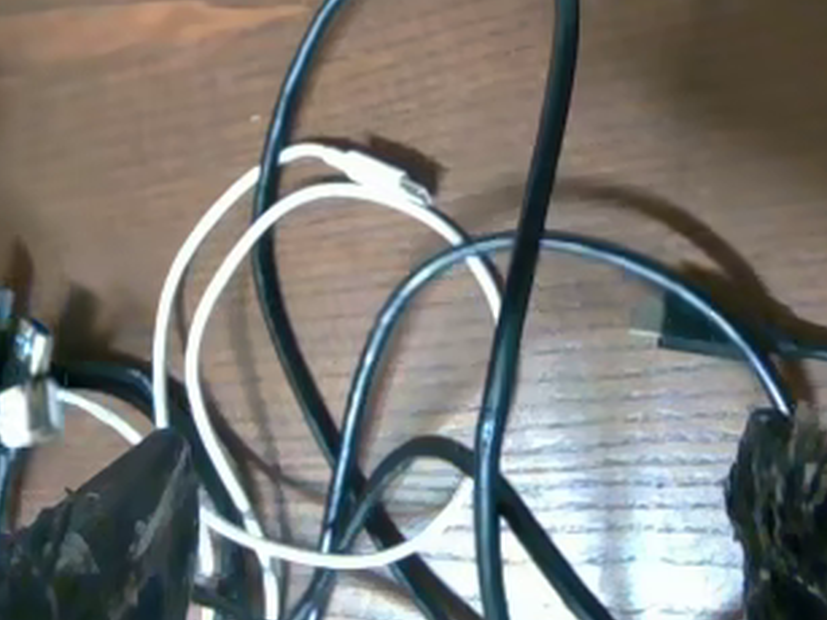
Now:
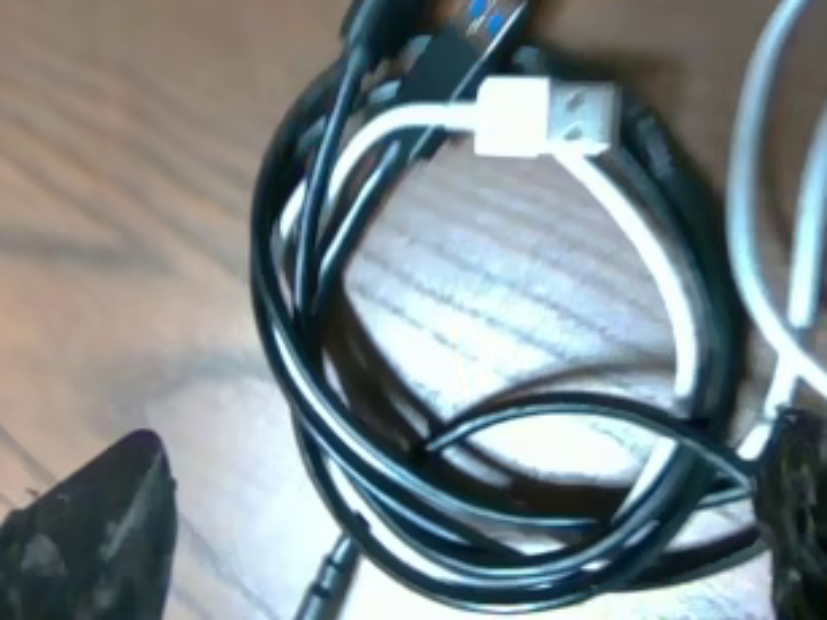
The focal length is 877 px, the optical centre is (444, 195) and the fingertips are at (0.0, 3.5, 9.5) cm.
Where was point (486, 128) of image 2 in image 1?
[6, 431]
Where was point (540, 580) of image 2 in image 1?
out of view
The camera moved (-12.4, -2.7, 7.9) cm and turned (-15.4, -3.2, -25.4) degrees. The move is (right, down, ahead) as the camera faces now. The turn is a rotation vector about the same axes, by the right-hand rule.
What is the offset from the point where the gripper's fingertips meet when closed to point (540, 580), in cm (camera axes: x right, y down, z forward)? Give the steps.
Same point in image 1: out of view, so can't triangulate
Depth ~ 17.6 cm
Right of the camera = (x - centre x) * depth / focal length = (540 - 444) * 17.6 / 877 = 1.9 cm
Down from the camera = (y - centre y) * depth / focal length = (580 - 195) * 17.6 / 877 = 7.7 cm
Offset = (right, down, depth) - fingertips = (1.9, 7.7, 17.6) - (0.0, 3.5, 9.5) = (1.9, 4.2, 8.1) cm
Between the fingers? no
